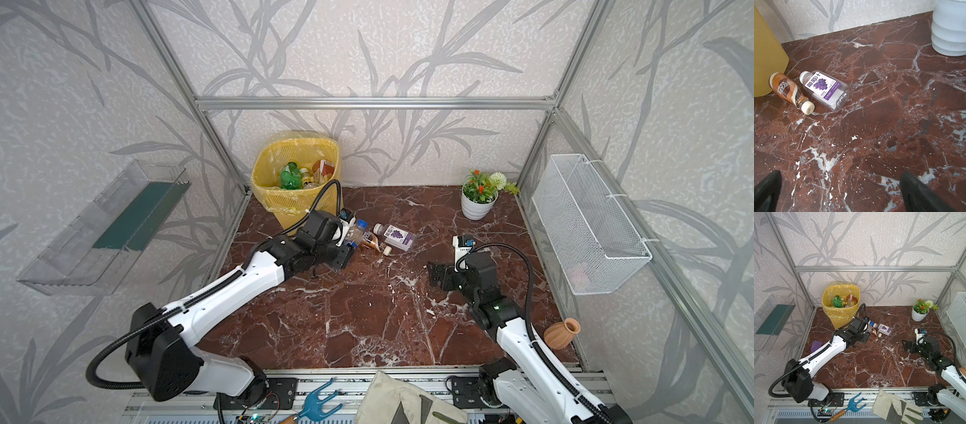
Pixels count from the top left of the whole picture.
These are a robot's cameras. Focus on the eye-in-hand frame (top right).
Give me the range from the camera to the purple grape label at (825, 90).
292 millimeters.
the cream cap at (807, 108) further from lens than the spot at pixel (786, 22)
(yes/no)
No.
For my depth test, please say which of the spot at pixel (907, 57) and the spot at pixel (951, 200) is the farther object.
The spot at pixel (907, 57).
What's the distance to the spot at pixel (954, 3) from the camera position?
239 millimeters.
What is the depth value of the spot at pixel (818, 39)?
485 millimeters.
Does the spot at pixel (783, 23) or the spot at pixel (845, 126) sit farther from the camera?
The spot at pixel (783, 23).
how far is the cream cap at (807, 108) from the purple grape label at (825, 90) in real life
60 millimeters.
